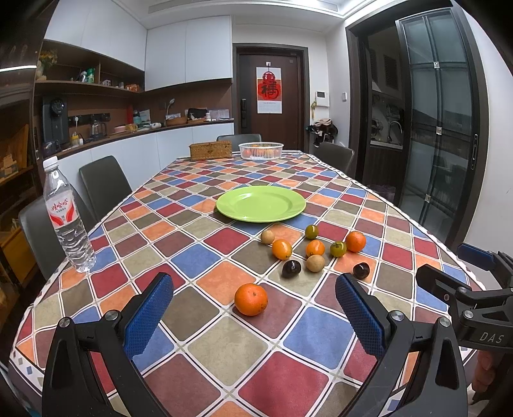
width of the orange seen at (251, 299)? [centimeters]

4.1

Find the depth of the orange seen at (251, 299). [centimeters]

21.1

